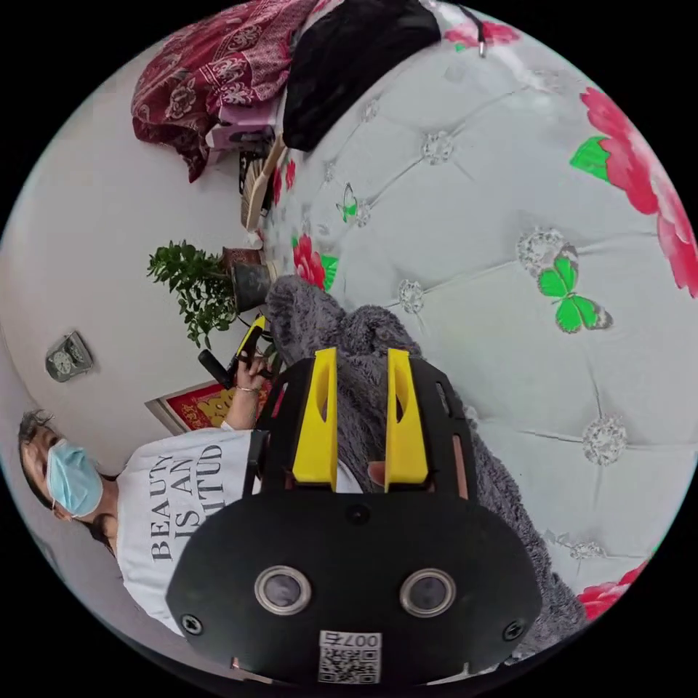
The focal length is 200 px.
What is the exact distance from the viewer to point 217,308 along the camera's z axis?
689mm

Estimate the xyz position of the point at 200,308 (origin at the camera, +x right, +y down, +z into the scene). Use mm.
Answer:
(-609, -197, 681)

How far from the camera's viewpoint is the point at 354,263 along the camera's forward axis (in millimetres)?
254

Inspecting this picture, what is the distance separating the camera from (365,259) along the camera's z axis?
9.12 inches

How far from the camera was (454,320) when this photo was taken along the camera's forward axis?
0.496 feet

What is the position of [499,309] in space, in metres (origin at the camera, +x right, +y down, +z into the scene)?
(0.102, -0.033, 0.115)

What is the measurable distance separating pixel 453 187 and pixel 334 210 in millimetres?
204

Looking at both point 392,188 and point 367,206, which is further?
point 367,206

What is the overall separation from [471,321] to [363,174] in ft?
0.676

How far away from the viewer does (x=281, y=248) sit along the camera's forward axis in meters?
0.582

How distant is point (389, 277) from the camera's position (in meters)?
0.205

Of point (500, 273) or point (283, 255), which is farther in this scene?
point (283, 255)

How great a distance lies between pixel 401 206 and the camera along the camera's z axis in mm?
158

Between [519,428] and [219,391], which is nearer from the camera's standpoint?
[519,428]

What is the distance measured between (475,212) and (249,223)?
85.3 cm

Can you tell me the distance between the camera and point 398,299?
20.3cm

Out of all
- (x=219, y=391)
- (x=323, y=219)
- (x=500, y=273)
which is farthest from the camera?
(x=219, y=391)

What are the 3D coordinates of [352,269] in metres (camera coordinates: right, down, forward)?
(0.003, -0.120, 0.263)

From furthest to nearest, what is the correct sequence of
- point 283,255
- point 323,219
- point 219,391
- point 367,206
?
point 219,391 → point 283,255 → point 323,219 → point 367,206

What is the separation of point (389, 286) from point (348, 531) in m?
0.211

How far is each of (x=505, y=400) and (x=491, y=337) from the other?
0.048 meters

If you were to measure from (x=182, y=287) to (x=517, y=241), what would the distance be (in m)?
0.985

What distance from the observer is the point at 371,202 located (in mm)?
188
